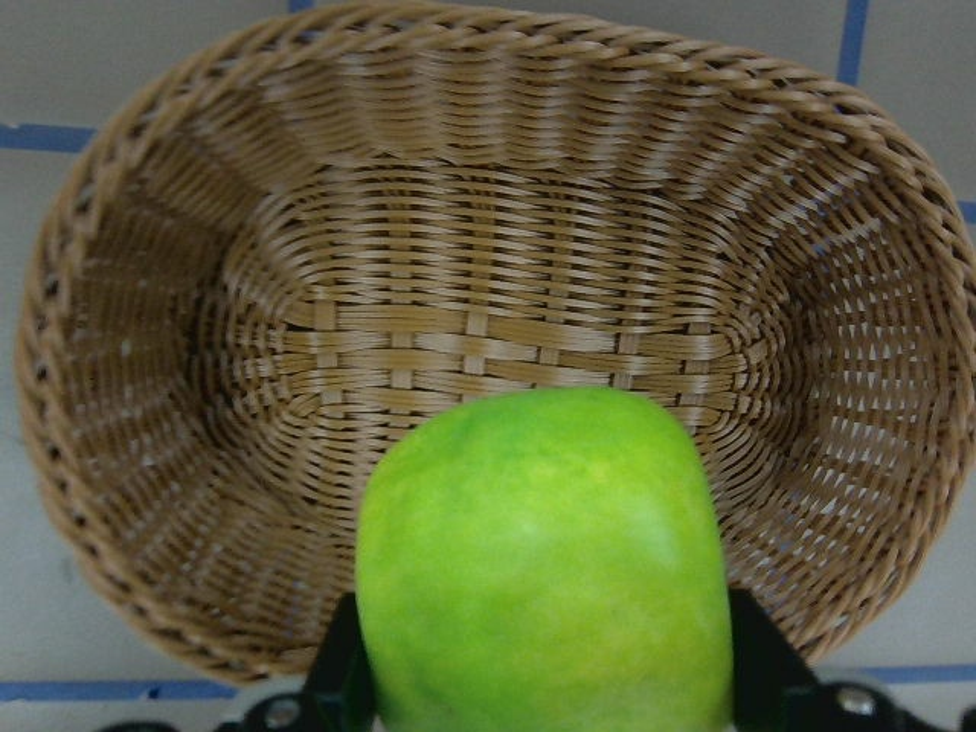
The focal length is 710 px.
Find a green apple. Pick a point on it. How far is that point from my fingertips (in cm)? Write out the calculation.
Where the fingertips would meet: pixel (543, 621), depth ≈ 16.0 cm
Green apple: pixel (540, 571), depth ≈ 14.2 cm
Forward = object depth - fingertip depth = 14.2 - 16.0 = -1.8 cm
Right of the fingertips ≈ -0.2 cm
Down from the fingertips ≈ -1.7 cm
Total distance = √(forward² + right² + down²) = √((-1.8)² + (-0.2)² + (-1.7)²) = 2.5 cm
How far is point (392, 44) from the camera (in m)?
0.229
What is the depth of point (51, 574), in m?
0.303
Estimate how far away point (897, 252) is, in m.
0.280
